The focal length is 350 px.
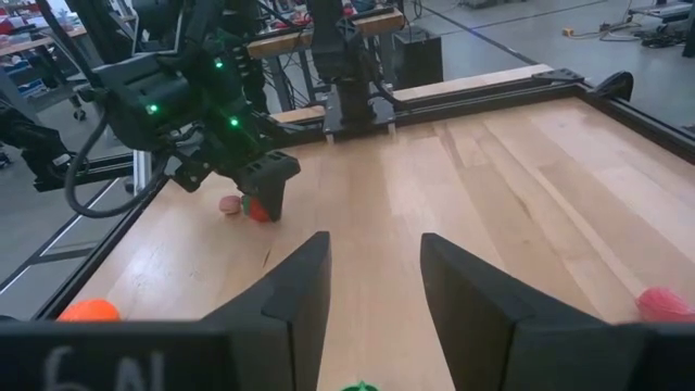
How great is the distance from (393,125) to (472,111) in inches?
5.62

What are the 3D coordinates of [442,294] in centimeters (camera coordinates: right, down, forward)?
(2.5, 2.7, 9.1)

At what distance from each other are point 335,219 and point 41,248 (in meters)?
2.404

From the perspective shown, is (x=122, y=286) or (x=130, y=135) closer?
(x=130, y=135)

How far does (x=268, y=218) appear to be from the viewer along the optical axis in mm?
451

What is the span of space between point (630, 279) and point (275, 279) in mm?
338

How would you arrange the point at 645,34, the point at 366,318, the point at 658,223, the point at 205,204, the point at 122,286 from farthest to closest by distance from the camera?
the point at 645,34, the point at 205,204, the point at 122,286, the point at 658,223, the point at 366,318

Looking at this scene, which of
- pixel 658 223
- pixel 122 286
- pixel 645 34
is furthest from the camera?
pixel 645 34

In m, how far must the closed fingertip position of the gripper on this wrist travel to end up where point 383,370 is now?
0.197

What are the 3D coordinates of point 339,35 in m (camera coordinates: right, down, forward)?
(-0.011, -0.233, 0.521)

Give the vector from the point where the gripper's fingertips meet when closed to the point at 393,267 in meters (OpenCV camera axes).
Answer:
(0.037, 0.057, 0.244)

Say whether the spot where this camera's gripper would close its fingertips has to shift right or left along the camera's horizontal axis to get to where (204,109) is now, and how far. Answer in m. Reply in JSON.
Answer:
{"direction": "left", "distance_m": 0.150}

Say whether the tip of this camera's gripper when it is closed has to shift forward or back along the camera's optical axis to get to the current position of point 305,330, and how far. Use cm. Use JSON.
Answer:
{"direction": "back", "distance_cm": 4.6}

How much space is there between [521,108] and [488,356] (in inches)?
24.45

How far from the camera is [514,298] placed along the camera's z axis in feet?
0.215

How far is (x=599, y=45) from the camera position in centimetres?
322.7

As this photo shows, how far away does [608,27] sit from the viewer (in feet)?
11.215

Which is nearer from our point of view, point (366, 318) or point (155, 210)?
point (366, 318)

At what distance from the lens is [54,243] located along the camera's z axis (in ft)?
6.849

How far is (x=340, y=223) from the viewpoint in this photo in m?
0.430

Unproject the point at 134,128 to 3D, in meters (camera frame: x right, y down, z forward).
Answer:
(-0.186, -0.056, 0.307)

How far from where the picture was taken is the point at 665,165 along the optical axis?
402 millimetres

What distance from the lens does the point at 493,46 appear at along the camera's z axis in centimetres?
357.6

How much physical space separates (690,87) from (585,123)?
2.582 metres

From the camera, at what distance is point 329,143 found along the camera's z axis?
62.4 cm

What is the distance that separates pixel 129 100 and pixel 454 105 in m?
0.499
